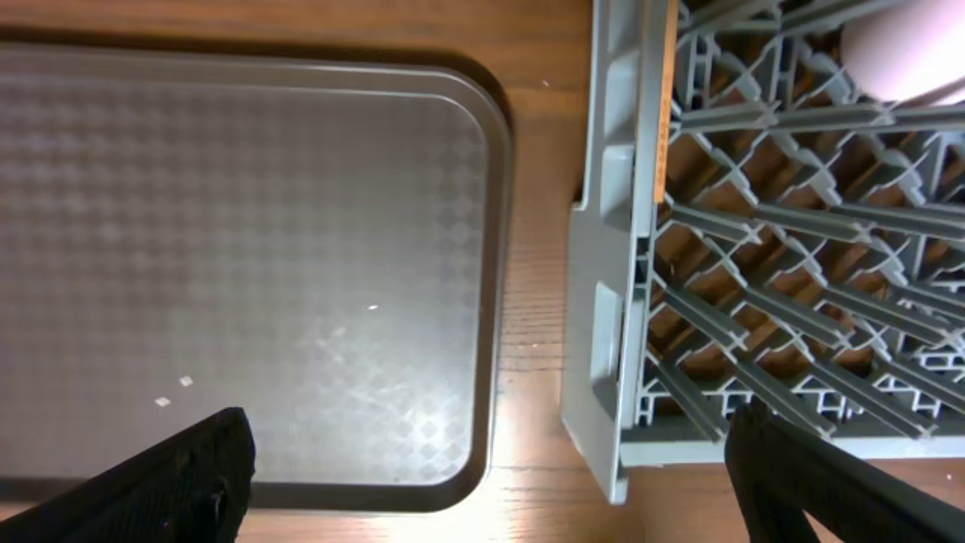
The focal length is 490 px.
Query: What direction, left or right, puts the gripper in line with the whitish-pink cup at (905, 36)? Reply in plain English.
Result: From the hand's current position, the whitish-pink cup at (905, 36) is to the right.
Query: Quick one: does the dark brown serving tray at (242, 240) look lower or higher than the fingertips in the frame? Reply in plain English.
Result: The dark brown serving tray at (242, 240) is higher in the frame.
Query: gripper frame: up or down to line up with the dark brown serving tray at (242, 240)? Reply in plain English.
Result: In the gripper frame, pointing straight at the dark brown serving tray at (242, 240) requires the gripper to move down.
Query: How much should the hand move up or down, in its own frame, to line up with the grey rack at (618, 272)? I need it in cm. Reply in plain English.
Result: For the arm to point straight at the grey rack at (618, 272), its up/down shift in gripper coordinates is 2.6 centimeters down.
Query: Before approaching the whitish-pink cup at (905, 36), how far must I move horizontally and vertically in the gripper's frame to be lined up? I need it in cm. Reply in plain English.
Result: The alignment correction needed for the whitish-pink cup at (905, 36) in gripper coordinates is 20.0 centimeters right and 7.6 centimeters up.
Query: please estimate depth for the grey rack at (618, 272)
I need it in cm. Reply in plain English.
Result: The z-distance from the camera to the grey rack at (618, 272) is 23.2 centimeters.
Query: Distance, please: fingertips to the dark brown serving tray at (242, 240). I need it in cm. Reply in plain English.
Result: Right now, the dark brown serving tray at (242, 240) is 27.0 centimeters from the gripper tips.
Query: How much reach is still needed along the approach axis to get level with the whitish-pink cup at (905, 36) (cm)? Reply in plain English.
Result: Measured along the approach axis, the fingertips are short of the whitish-pink cup at (905, 36) by 18.4 centimeters.
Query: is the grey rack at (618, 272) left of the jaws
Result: No
